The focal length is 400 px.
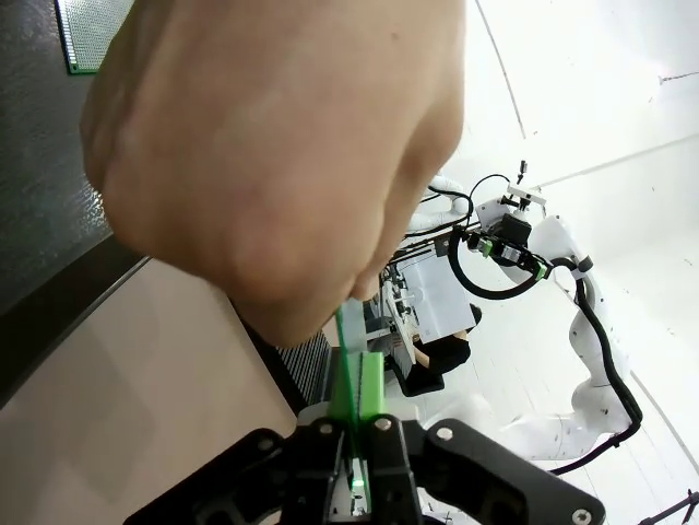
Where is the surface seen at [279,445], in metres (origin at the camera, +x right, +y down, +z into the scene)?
(-0.019, 0.049, 0.101)

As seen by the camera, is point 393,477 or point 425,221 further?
point 425,221

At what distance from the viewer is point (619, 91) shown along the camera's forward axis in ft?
11.48

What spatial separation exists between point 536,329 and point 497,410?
121.3cm

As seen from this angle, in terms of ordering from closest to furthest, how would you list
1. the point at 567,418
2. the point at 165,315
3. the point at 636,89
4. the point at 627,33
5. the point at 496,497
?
the point at 496,497 < the point at 165,315 < the point at 567,418 < the point at 627,33 < the point at 636,89

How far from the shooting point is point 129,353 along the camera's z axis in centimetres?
25.7

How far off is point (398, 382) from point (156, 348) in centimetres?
338.7

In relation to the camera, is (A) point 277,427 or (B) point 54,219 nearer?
(B) point 54,219

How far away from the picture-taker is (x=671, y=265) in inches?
151.49

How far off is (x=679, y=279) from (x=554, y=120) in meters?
2.47

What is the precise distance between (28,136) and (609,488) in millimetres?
3557

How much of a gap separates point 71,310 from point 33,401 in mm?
70

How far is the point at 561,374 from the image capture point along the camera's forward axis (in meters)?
3.50

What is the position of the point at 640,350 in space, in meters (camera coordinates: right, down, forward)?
(2.941, 0.829, 3.178)

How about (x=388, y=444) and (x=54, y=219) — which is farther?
(x=54, y=219)

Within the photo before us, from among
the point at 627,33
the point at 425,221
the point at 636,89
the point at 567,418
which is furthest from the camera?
the point at 636,89

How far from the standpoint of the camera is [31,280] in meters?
0.19

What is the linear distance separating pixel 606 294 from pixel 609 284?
7.97 inches

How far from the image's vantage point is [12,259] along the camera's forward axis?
0.17 meters

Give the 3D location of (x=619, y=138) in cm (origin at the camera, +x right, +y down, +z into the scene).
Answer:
(320.2, -153.5, 374.4)

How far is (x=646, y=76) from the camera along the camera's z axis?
10.999 feet

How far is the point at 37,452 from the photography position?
0.497ft

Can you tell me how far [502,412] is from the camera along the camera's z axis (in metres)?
3.45
